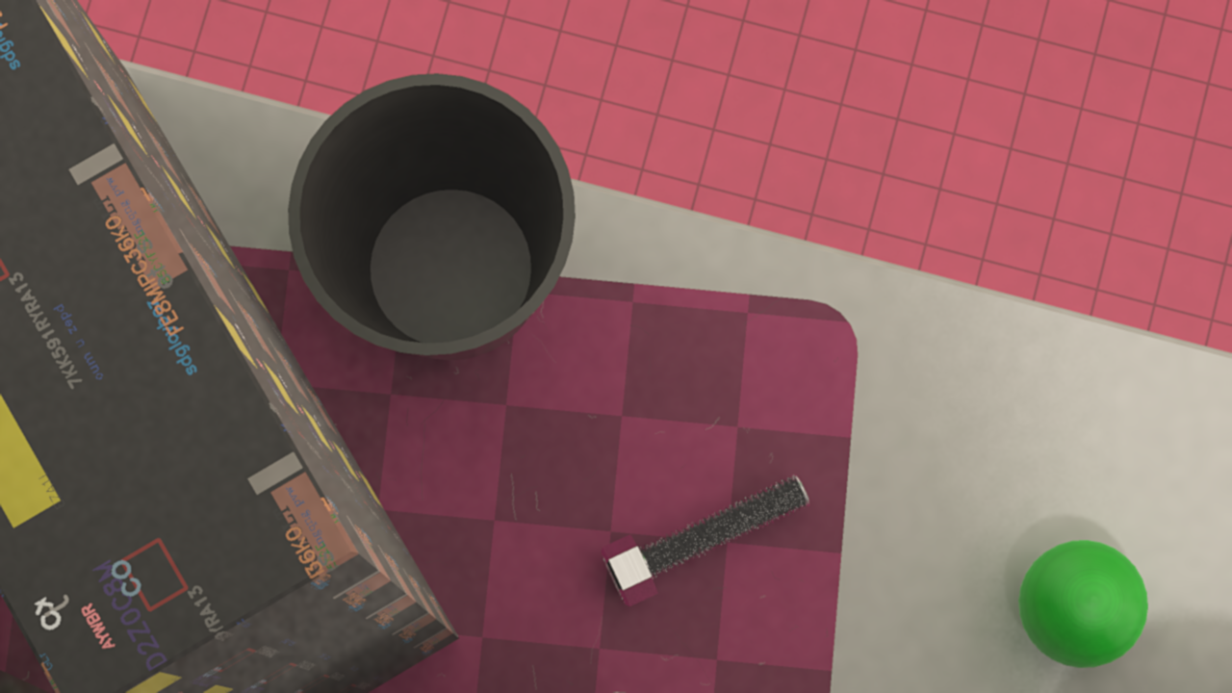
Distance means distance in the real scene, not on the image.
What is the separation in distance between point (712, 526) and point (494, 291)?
91mm

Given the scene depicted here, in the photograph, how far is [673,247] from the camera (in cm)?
76.3

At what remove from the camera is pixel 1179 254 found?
169.0 centimetres

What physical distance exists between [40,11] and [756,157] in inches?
48.76

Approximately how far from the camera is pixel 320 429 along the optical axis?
624 mm

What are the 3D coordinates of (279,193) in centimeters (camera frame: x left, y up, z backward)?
(9.6, 4.4, -76.6)

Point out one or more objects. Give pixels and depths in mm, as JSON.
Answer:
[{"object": "cup", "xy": [432, 216], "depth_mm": 760}, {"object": "bolt", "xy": [713, 530], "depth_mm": 738}]

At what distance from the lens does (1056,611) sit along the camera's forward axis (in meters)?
0.714

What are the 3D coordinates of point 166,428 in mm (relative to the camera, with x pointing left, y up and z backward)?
(78, -14, -467)

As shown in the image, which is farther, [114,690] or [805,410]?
[805,410]

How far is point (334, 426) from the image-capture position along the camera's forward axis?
0.744 meters

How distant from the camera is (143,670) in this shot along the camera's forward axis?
18.11 inches

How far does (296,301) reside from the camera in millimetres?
760

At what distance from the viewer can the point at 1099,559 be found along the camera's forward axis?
71.7cm

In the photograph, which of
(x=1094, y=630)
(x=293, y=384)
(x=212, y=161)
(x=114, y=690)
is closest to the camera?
(x=114, y=690)

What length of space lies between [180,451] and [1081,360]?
35.7 cm

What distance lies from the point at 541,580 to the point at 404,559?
78mm

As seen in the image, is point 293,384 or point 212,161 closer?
point 293,384
